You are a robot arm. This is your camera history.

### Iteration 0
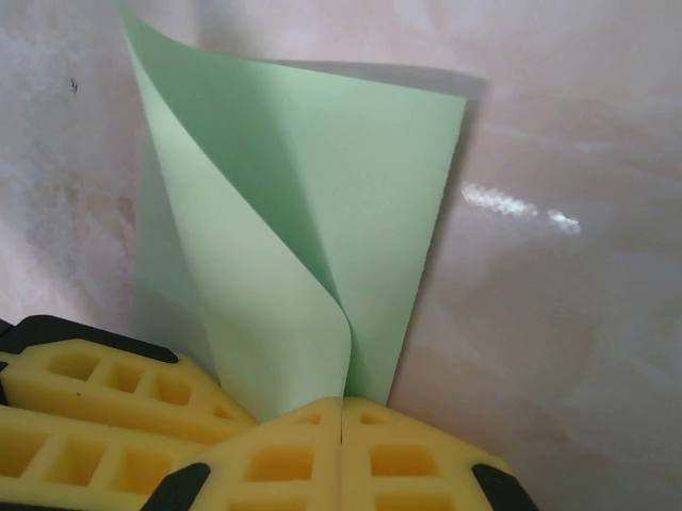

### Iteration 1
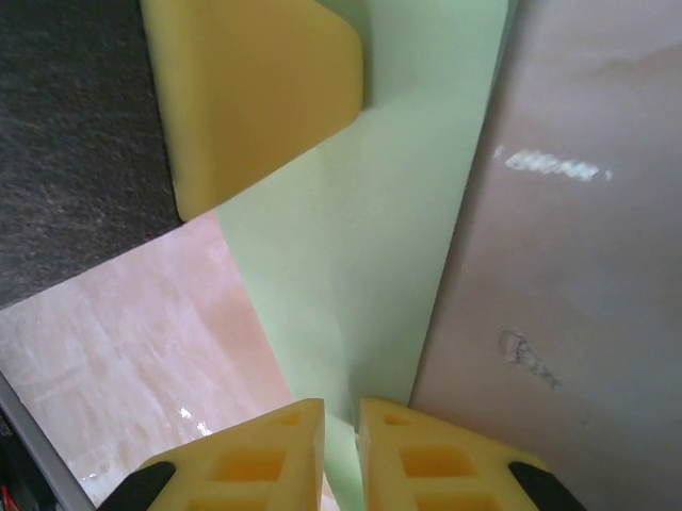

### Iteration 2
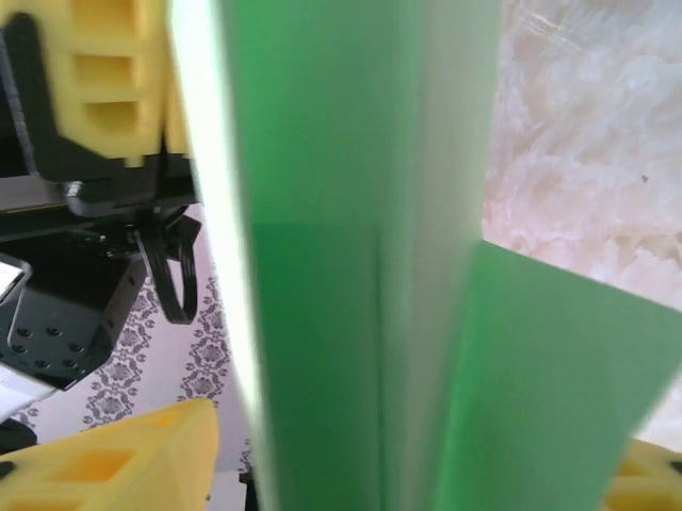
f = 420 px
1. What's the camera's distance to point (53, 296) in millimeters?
186 mm
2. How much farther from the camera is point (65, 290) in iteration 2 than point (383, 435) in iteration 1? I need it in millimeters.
119 mm
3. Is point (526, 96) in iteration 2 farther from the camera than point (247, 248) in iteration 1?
Yep
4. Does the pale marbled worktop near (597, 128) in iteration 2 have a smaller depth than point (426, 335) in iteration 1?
Nope
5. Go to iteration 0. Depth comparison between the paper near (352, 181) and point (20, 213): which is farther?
Point (20, 213)
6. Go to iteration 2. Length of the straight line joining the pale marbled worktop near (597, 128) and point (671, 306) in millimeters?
141 mm
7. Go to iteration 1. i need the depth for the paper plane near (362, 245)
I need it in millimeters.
86 mm
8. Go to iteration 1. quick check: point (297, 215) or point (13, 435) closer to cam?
Point (297, 215)
